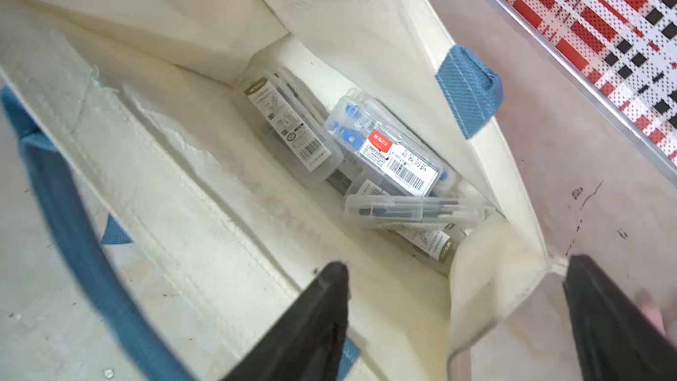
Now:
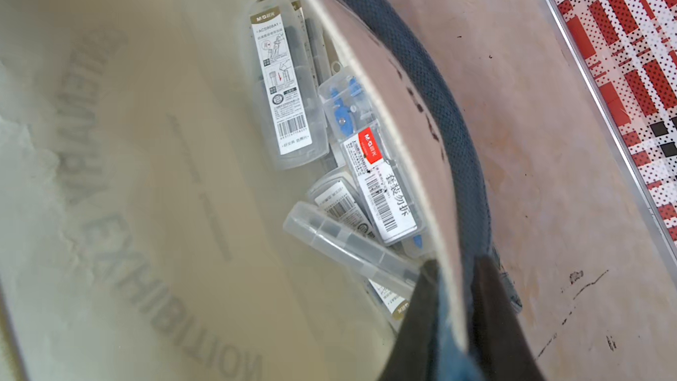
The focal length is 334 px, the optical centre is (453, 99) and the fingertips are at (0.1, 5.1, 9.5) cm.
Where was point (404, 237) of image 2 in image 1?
[431, 185]
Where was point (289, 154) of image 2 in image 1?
[316, 170]
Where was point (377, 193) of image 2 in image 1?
[400, 169]
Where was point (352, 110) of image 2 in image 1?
[356, 128]
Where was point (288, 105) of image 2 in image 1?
[301, 137]
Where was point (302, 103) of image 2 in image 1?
[312, 131]
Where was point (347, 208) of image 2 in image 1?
[379, 188]
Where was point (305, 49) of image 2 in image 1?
[296, 100]
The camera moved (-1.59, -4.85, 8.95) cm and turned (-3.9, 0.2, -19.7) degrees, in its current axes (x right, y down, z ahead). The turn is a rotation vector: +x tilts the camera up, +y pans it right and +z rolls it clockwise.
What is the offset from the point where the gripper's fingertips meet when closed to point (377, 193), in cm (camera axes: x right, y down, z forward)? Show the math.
Match in image 1: (400, 169)
Lens distortion: small
Without the rotation = (400, 169) rotated by (3.9, -0.2, 19.7) degrees = (383, 124)
Shift in y = 124 - 193 = -69 px
Pixels from centre = 124 - 99 = 25 px
Depth = (focal length * move down - pixels from centre * move ahead) / shift = (334 * (-4.85) - 25 * 8.95) / (-69) = (-1619.9 - 223.75) / (-69) = -1843.65 / (-69) = 26.7 cm
Right of the camera ~ -6.1 cm
Down from the camera ~ 7.0 cm
Offset = (right, down, depth) - fingertips = (-6.1, 7.0, 26.7) - (0.1, 5.1, 9.5) = (-6.2, 1.9, 17.2) cm
Is that point where the fingertips would close? no
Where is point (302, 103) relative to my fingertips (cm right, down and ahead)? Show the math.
Match in image 1: (312, 131)
Lens distortion: small
Without the rotation = (312, 131) rotated by (3.9, -0.2, 19.7) degrees = (312, 59)
Shift in y = 59 - 103 = -44 px
Pixels from centre = 59 - 99 = -40 px
Depth = (focal length * move down - pixels from centre * move ahead) / shift = (334 * (-4.85) - (-40) * 8.95) / (-44) = (-1619.9 - (-358)) / (-44) = -1261.9 / (-44) = 28.7 cm
Right of the camera = (x - centre x) * depth / focal length = (302 - 453) * 28.7 / 334 = -13.0 cm
Down from the camera = (y - centre y) * depth / focal length = (103 - 99) * 28.7 / 334 = 0.3 cm
Offset = (right, down, depth) - fingertips = (-13.0, 0.3, 28.7) - (0.1, 5.1, 9.5) = (-13.1, -4.8, 19.2) cm
Is that point where the fingertips would close? no
